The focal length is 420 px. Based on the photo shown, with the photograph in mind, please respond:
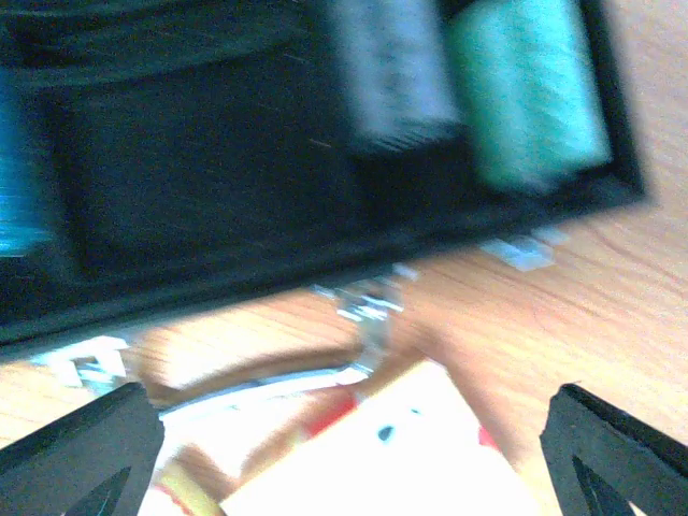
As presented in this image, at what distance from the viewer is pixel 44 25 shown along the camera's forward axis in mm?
145

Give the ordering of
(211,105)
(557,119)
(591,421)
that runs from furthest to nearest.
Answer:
(211,105)
(557,119)
(591,421)

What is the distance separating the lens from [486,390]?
0.171 m

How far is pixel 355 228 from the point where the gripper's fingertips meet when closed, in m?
0.064

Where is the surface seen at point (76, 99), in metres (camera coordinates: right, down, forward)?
(-0.096, -0.057, 0.150)

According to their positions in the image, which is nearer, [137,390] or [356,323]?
[137,390]

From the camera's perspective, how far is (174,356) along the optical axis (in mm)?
165

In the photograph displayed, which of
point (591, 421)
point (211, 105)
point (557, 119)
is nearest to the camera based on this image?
point (591, 421)

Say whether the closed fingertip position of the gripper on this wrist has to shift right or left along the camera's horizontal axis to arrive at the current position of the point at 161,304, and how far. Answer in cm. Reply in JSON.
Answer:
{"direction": "left", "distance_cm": 5.6}

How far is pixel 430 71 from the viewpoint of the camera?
0.425ft

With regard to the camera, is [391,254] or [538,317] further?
[538,317]

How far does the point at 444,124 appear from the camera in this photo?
0.133 metres

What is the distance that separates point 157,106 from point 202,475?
14.4cm

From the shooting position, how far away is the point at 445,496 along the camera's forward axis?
0.493 feet

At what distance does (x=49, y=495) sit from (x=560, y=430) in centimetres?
9.1

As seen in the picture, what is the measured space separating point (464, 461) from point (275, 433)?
7.3 cm

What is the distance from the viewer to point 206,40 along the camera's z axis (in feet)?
0.509

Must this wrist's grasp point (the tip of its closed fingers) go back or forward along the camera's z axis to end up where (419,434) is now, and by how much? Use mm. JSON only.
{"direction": "forward", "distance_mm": 54}

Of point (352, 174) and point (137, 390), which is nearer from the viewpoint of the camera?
point (137, 390)

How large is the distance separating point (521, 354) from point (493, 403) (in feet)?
0.076

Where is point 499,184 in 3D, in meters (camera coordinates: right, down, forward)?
(0.051, -0.024, 0.140)

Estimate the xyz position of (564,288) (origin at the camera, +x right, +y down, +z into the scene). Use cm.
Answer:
(9.1, 1.3, 17.2)

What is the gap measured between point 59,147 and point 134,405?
11.2 centimetres

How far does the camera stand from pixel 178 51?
15.5cm

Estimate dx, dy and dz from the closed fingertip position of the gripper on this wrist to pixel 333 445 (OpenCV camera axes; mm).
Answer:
(-5, 33, 53)

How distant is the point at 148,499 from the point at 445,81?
174 mm

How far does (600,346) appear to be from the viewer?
0.569ft
